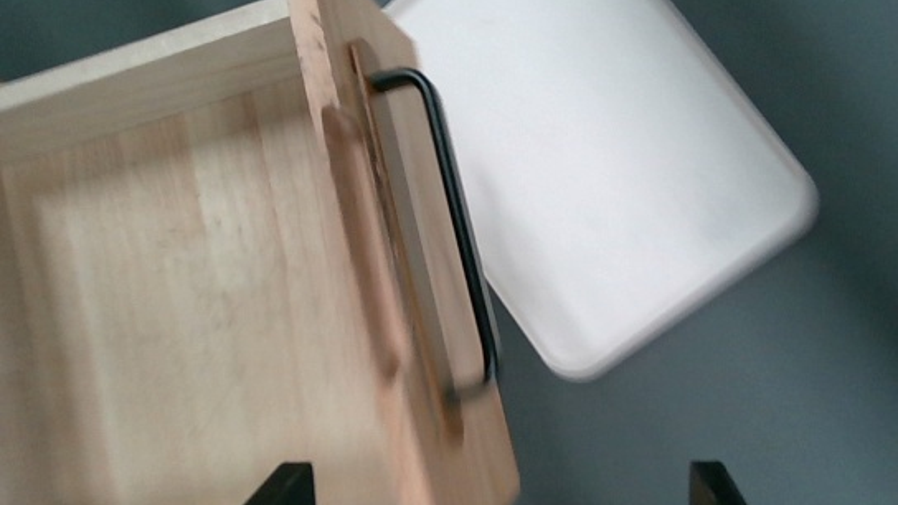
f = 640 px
Sideways, where's the handle seen at [474, 279] compared to the fingertips? -> left by 1.8 centimetres
In the approach direction, what's the distance between the fingertips and the handle seen at [474, 279]? -> about 13.6 centimetres
What's the tool-frame vertical offset between the gripper's line and the handle seen at [474, 279]? -> up by 2.5 centimetres
